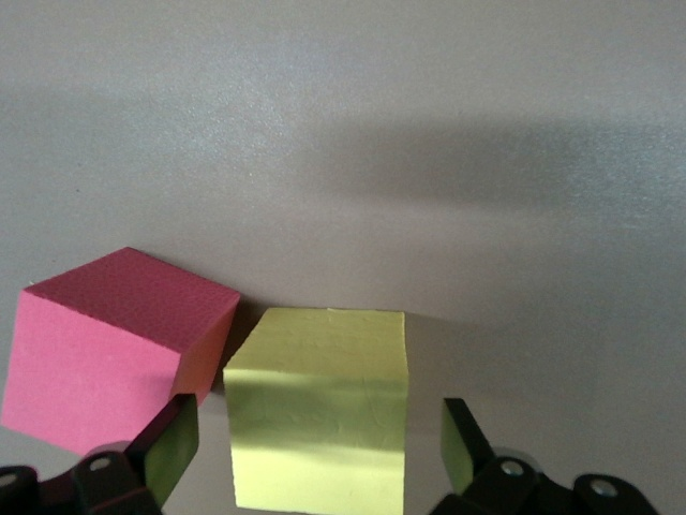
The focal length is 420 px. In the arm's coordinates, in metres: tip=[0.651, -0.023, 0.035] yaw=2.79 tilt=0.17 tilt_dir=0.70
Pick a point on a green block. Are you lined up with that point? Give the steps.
Green block: at (315, 381)
Where the gripper would land: (320, 419)
Error right in the picture ≈ 0.002 m
Error up in the picture ≈ 0.026 m
Picture right, in the arm's axes = (cos(yaw), sin(yaw)) = (cos(2.79), sin(2.79)) = (-0.939, 0.344)
Picture up, in the arm's axes = (-sin(yaw), cos(yaw)) = (-0.344, -0.939)
Move = error right * picture right + error up * picture up = 0.002 * (-0.939, 0.344) + 0.026 * (-0.344, -0.939) = (-0.011, -0.024) m
Target = tip + move = (0.651, -0.023) + (-0.011, -0.024) = (0.640, -0.047) m
Distance to move = sqrt((-0.011)^2 + (-0.024)^2) = 0.026 m
Lined up (within 0.02 m)? 0.026 >= 0.02, so no
